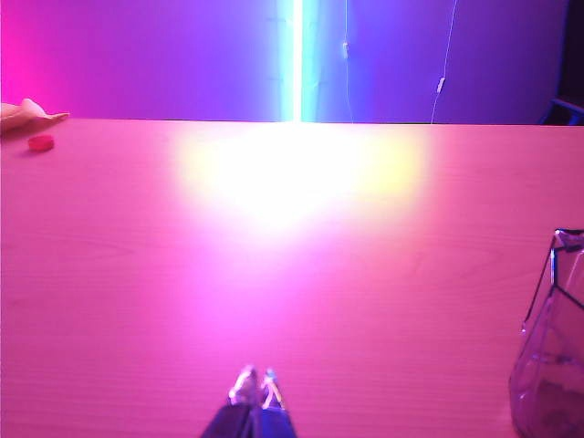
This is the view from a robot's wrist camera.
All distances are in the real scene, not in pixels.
Going straight from the point at 50,348 to the point at 302,373 covers 18 centimetres.
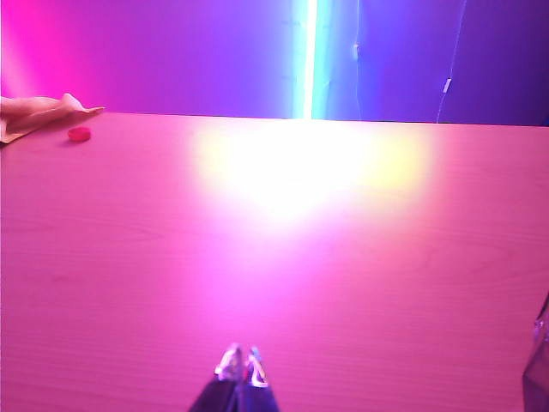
Going straight from the point at 5,245 to the point at 231,254 covers 22 centimetres.
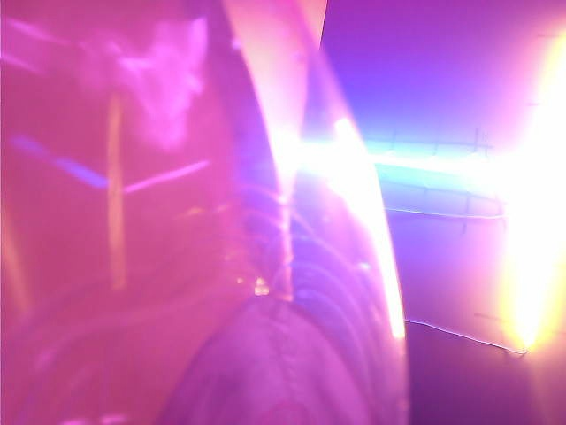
Going straight from the point at 349,88 to the point at 443,84 covers 38 centimetres.
